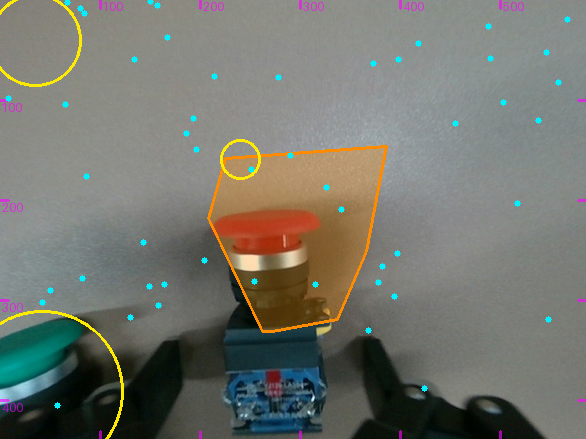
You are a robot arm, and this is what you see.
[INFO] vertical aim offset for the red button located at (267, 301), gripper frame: 33mm up
